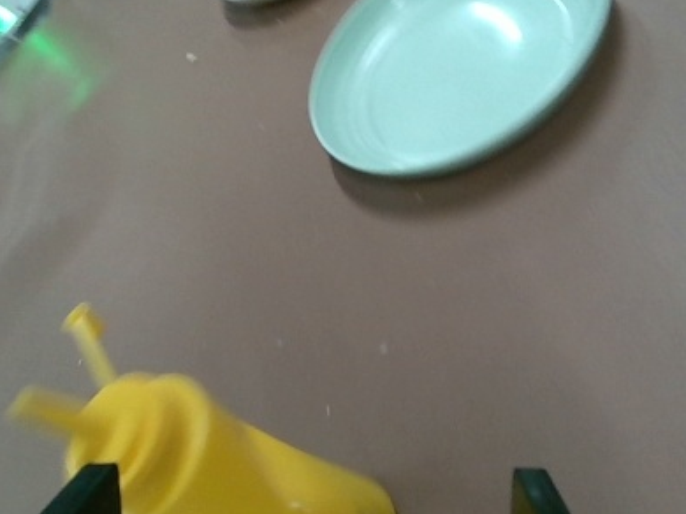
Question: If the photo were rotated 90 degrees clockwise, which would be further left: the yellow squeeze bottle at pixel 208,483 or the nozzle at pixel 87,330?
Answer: the yellow squeeze bottle

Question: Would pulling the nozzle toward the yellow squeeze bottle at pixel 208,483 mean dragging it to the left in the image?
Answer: no

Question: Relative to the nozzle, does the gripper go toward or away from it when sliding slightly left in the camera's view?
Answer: toward

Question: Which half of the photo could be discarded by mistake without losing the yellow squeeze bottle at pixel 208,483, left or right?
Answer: right

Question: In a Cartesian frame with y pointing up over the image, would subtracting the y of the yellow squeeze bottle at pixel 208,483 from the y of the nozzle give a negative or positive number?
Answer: positive

